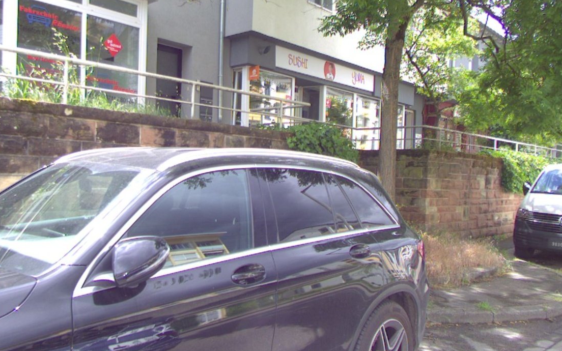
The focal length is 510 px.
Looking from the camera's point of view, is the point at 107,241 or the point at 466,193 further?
the point at 466,193

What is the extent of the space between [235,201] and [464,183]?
30.5ft

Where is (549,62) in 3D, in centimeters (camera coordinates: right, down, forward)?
(302, -124, 641)

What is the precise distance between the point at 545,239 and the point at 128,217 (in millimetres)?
8974

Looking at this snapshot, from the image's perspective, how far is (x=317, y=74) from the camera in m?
14.0

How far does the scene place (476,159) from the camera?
38.0ft

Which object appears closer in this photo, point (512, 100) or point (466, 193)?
point (512, 100)

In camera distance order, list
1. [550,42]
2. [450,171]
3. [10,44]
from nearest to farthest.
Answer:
[10,44]
[550,42]
[450,171]

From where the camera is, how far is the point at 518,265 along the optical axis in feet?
28.5

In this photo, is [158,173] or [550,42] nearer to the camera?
[158,173]

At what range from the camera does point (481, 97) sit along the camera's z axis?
11.7 m

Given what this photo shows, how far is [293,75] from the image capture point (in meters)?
13.3

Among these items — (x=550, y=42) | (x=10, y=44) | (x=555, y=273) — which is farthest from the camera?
(x=555, y=273)

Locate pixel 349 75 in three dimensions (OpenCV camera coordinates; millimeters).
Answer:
(1916, -2783, 15202)

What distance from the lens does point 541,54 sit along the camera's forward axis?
6.01 metres

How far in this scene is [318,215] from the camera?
321 cm

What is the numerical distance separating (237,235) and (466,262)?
4.37 meters

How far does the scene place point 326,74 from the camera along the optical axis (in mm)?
14236

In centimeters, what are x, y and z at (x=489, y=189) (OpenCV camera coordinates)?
(458, 32, 1223)

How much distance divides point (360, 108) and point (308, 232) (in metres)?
13.9

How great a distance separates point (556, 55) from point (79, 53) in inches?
195

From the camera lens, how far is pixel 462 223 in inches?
439

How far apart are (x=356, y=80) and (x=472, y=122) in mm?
4397
